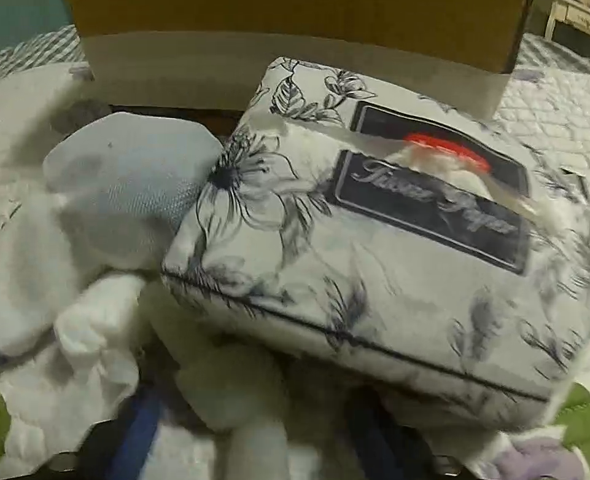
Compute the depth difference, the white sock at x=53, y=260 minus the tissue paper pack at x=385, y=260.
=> roughly 3.6 centimeters
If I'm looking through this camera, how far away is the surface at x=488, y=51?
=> roughly 13.1 centimeters
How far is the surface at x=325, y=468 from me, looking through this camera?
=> roughly 9.8 centimeters
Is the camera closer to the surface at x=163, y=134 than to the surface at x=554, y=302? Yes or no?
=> no
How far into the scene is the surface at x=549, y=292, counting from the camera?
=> roughly 7.7 centimeters
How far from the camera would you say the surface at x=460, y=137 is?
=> roughly 9.3 centimeters
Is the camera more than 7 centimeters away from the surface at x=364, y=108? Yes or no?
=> yes
